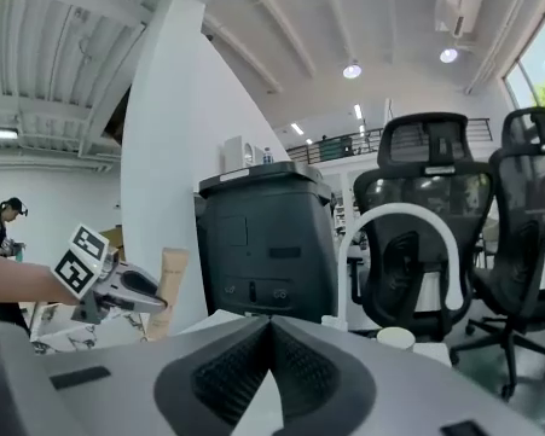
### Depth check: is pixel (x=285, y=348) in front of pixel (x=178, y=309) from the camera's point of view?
Yep.

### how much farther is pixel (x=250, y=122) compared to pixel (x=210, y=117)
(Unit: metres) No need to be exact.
About 0.7 meters.

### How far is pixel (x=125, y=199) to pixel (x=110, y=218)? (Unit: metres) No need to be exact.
About 3.8 meters.

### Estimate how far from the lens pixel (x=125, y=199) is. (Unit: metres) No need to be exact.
About 0.6 meters.

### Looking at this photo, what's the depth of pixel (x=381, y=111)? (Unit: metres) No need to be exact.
About 4.7 meters.

